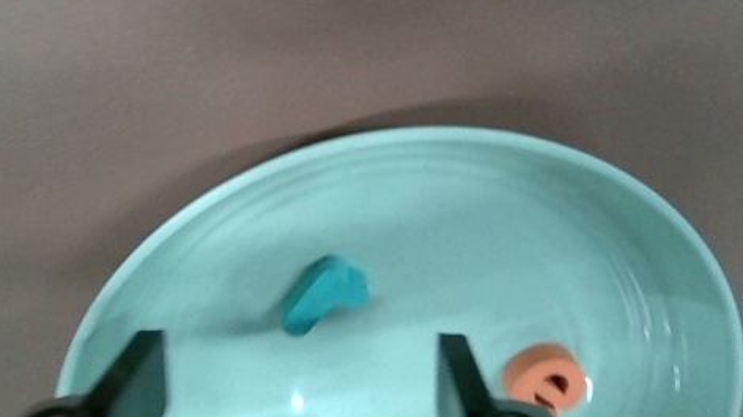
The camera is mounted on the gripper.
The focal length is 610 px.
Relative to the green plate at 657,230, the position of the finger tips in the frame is lower.
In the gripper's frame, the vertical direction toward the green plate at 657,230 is up.
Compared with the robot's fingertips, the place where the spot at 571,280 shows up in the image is higher.
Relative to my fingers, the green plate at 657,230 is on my right.
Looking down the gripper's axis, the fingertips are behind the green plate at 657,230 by 7 millimeters.
